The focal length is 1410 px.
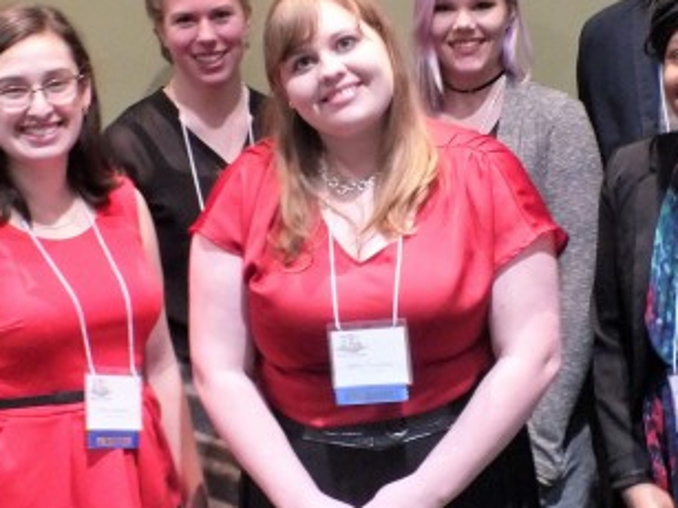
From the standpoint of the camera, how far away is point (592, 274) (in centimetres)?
237

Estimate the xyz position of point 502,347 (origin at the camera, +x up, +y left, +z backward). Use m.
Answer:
(-0.14, -0.24, -2.11)

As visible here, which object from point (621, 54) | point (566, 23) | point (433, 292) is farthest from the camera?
point (566, 23)

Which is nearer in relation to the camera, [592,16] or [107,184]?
[107,184]

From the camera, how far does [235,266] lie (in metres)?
2.13

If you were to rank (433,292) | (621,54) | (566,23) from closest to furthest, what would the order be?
(433,292) → (621,54) → (566,23)

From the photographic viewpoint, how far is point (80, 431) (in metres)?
2.10

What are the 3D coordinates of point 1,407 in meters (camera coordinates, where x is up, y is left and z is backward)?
(-0.23, 0.50, -2.10)

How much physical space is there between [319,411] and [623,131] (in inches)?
33.4

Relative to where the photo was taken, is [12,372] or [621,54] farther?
[621,54]

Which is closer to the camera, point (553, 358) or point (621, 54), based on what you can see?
point (553, 358)

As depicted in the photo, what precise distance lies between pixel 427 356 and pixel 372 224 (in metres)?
0.21

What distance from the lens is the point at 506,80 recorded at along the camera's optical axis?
8.40ft

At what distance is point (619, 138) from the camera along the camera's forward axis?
8.40ft

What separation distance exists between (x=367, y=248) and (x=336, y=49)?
0.30 m

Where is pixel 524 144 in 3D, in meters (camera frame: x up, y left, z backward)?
(0.19, -0.32, -2.44)

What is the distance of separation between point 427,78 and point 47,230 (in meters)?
0.79

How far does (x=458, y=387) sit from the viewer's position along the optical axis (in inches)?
83.0

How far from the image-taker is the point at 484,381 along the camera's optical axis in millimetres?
2085

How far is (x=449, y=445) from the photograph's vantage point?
2.05 metres

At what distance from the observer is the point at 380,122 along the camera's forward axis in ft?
7.01

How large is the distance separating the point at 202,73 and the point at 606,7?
0.84m

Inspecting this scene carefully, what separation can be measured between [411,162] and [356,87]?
14 centimetres
